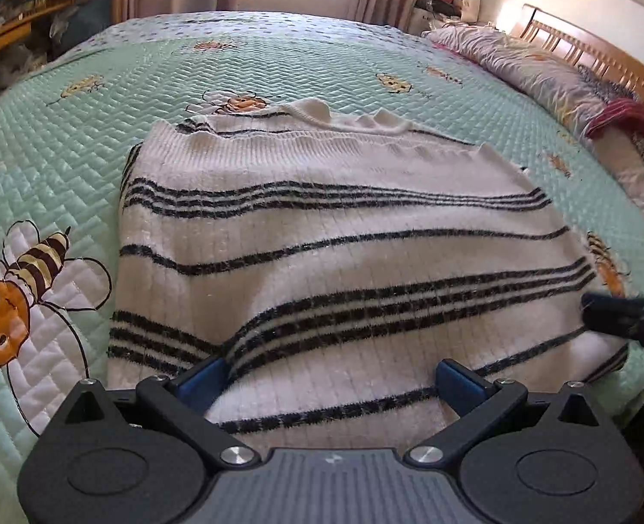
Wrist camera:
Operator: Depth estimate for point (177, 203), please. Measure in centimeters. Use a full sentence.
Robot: Point (177, 203) is at a depth of 18 cm.
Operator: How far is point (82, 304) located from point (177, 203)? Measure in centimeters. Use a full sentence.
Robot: Measured in 3D, the distance from point (82, 304) to point (177, 203) is 9 cm.
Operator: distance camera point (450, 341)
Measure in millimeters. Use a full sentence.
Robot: The camera sees point (450, 341) at a depth of 147 mm.
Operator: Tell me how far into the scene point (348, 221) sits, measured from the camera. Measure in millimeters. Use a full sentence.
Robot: The distance between the lens and point (348, 221) is 189 mm.
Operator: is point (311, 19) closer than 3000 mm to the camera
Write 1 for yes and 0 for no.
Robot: 1
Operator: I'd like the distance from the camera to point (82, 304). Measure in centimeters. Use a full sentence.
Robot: Relative to the camera, point (82, 304) sits at a depth of 15 cm.
